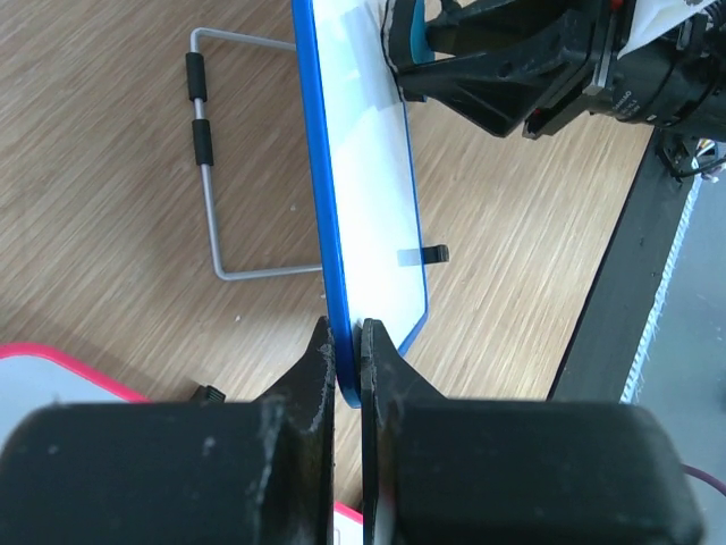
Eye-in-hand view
**Question:** Compute the depth of pixel (537, 127) in camera coordinates. Answer in millimetres.
**Answer:** 276 mm

**Question:** Compute the depth of pixel (670, 426) in camera coordinates. Answer in millimetres.
**Answer:** 560 mm

**Question:** Compute the depth of pixel (311, 384) in camera coordinates. Answer in millimetres.
**Answer:** 90 mm

**Question:** Compute the depth of pixel (609, 164) in camera coordinates. Answer in millimetres.
**Answer:** 512 mm

**Question:** Compute the depth of pixel (293, 502) in camera coordinates. Answer in millimetres.
**Answer:** 50 mm

